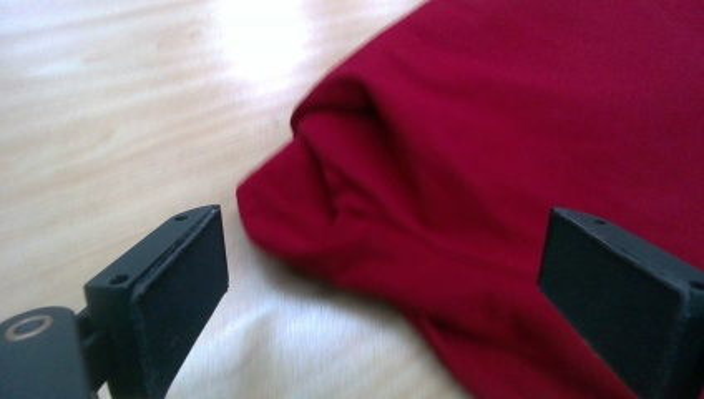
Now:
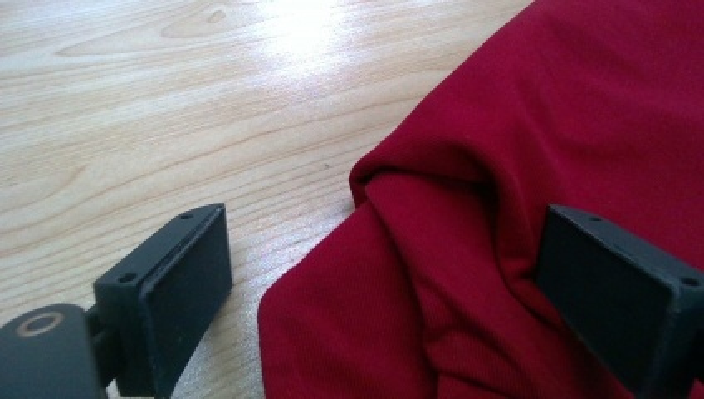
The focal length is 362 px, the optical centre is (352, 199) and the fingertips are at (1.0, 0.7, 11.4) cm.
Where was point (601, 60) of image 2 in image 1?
[447, 44]
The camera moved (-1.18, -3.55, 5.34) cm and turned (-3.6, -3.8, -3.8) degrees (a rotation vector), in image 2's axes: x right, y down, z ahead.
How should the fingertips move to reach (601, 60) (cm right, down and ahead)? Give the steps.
Match in image 1: (447, 44)
Lens distortion: small
With the camera's turn undone = (447, 44) rotated by (3.6, 3.8, 3.8) degrees = (488, 21)
Parallax in x = 488 - 601 = -113 px
Pixels from centre = 488 - 352 = 136 px
Depth = (focal length * move right - pixels from centre * move ahead) / parallax = (362 * (-1.18) - 136 * 5.34) / (-113) = (-427.16 - 726.24) / (-113) = -1153.4 / (-113) = 10.2 cm
Right of the camera = (x - centre x) * depth / focal length = (601 - 352) * 10.2 / 362 = 7.0 cm
Down from the camera = (y - centre y) * depth / focal length = (60 - 199) * 10.2 / 362 = -3.9 cm
From the fingertips = (right, down, depth) - fingertips = (7.0, -3.9, 10.2) - (1.0, 0.7, 11.4) = (6.0, -4.6, -1.2) cm
Between the fingers? no
